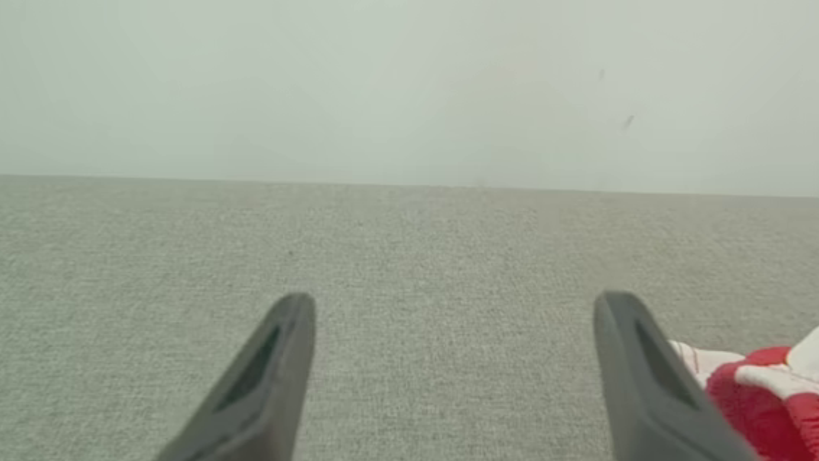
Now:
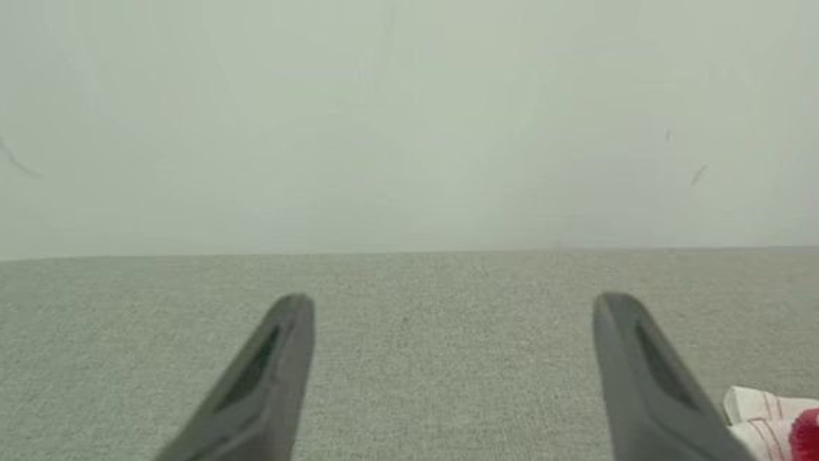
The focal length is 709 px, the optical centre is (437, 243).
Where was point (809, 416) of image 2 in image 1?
[726, 371]
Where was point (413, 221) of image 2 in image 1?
[323, 153]
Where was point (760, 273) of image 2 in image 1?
[684, 219]
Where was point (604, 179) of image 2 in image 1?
[530, 117]
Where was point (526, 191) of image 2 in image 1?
[447, 125]
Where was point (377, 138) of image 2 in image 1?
[284, 57]
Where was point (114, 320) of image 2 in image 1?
out of view
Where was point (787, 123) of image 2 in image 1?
[723, 67]
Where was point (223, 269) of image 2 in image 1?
[89, 191]
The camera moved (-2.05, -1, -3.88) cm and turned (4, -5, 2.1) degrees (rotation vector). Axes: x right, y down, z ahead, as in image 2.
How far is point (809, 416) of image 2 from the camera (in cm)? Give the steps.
Match in image 1: (726, 371)
Lens distortion: small
Corrected for the turn = (726, 371) rotated by (-4, 5, -2.1) degrees = (812, 417)
Parallax in x = 812 - 809 = 3 px, too small to triangulate
Depth by eye ≈ 22.3 cm
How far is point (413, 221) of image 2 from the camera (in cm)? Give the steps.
Match in image 1: (323, 153)
Lens distortion: small
Corrected for the turn = (323, 153) rotated by (-4, 5, -2.1) degrees = (384, 207)
Parallax in x = 384 - 413 = -29 px
Pixels from centre = 384 - 437 = -53 px
Depth = (focal length · move right - pixels from centre · move ahead) / parallax = (709 · (-2.05) - (-53) · (-3.88)) / (-29) = (-1453.45 - 205.64) / (-29) = -1659.09 / (-29) = 57.2 cm
